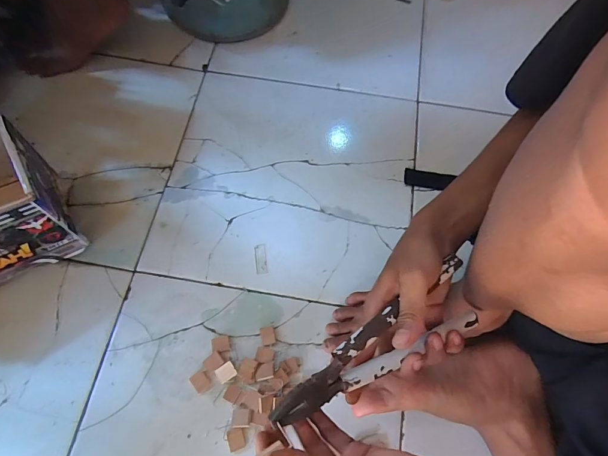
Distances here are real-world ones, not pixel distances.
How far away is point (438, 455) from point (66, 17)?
2.893ft

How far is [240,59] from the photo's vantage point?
26.58 inches

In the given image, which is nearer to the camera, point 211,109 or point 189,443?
point 189,443

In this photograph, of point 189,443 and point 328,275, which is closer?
point 189,443

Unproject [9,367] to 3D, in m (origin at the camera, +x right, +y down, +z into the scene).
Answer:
(-0.388, 0.183, 0.431)

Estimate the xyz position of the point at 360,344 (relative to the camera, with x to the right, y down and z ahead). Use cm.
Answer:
(4.8, 10.1, 29.0)

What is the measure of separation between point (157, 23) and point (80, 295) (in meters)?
0.560

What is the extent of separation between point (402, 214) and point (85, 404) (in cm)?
51.6

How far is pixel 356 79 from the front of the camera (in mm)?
658

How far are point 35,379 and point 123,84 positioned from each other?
0.509 m

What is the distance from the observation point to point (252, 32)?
0.686 meters

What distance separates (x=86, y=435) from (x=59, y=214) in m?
0.275

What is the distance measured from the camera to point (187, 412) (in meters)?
0.418

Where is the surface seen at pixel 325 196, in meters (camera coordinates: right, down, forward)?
(0.034, -0.049, 0.556)

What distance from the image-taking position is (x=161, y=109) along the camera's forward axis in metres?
0.626

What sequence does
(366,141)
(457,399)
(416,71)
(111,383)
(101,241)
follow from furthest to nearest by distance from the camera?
(416,71) → (366,141) → (101,241) → (111,383) → (457,399)

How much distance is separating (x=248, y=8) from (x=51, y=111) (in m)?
0.399

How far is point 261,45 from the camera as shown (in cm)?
69.0

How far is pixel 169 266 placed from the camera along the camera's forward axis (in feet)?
1.636

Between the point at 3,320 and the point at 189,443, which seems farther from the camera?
the point at 3,320

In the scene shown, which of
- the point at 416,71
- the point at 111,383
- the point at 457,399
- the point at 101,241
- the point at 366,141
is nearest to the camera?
the point at 457,399

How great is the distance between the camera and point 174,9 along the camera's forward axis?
67.2 centimetres

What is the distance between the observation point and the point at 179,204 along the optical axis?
0.543 metres
